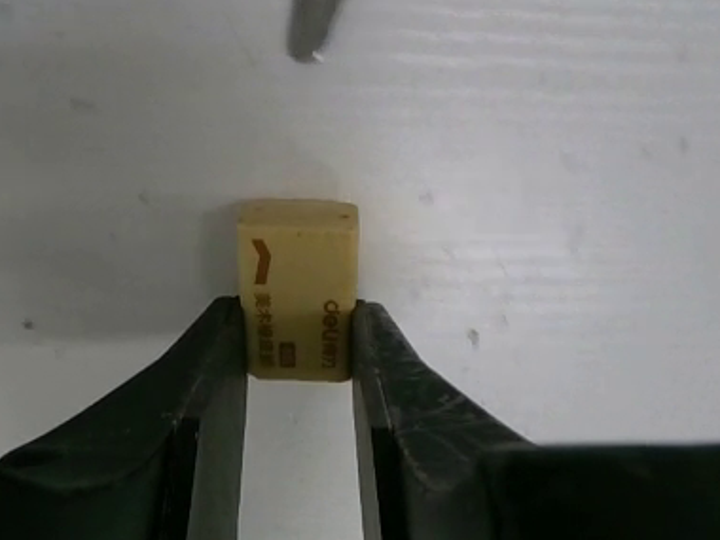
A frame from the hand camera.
1. Guess how far the spot at pixel (71, 152) is from the lens.
Approximately 136 mm
2. What distance is there between the tan eraser near (296, 243) and the spot at pixel (6, 80)?
Approximately 60 mm
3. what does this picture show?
a dark two-fingered gripper is holding a tan deli eraser over a scuffed white surface, with the tip of something dark at the top edge.
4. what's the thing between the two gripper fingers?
a tan block eraser
5. From where this photo was taken, how far away is the spot at pixel (184, 72)?
Approximately 132 mm
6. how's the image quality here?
a bit dim and grainy
